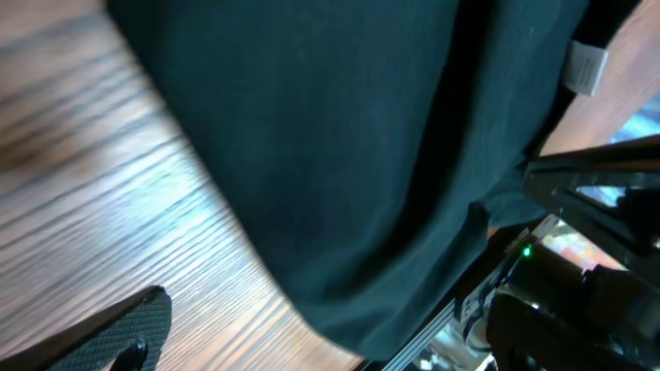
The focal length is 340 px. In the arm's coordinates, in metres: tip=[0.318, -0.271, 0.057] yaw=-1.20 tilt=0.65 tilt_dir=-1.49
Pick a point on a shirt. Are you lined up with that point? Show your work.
Shirt: at (351, 145)
Going straight down, the gripper lands at: (237, 193)
Error right in the picture ≈ 0.053 m
Error up in the picture ≈ 0.008 m
Picture right, in the arm's axes = (cos(yaw), sin(yaw)) = (cos(-1.20), sin(-1.20)) = (0.362, -0.932)
Picture up, in the arm's axes = (-sin(yaw), cos(yaw)) = (0.932, 0.362)
Move = error right × picture right + error up × picture up = 0.053 × (0.362, -0.932) + 0.008 × (0.932, 0.362) = (0.027, -0.046) m
Goal = tip + move = (0.318, -0.271) + (0.027, -0.046) = (0.345, -0.317) m
Distance to move = √(0.027² + (-0.046)²) = 0.053 m
Lined up (within 0.02 m)? 0.053 ≥ 0.02, so no
